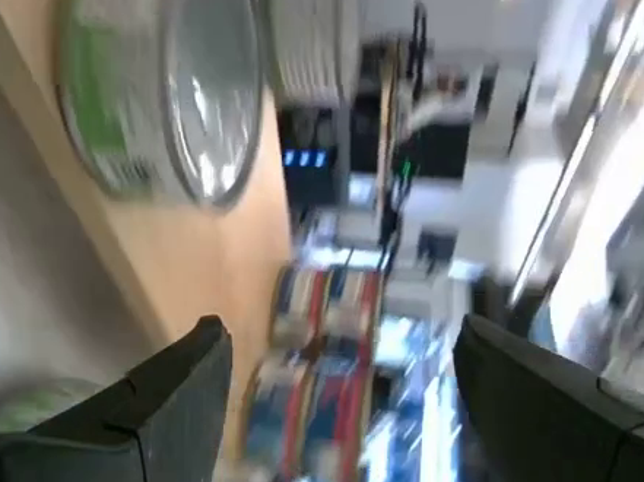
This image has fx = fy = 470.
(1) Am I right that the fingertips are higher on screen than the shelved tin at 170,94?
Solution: no
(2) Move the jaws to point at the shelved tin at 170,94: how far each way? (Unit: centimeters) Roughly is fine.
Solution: left by 4; up by 5
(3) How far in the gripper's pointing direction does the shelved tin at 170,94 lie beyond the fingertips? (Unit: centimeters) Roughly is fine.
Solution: 3
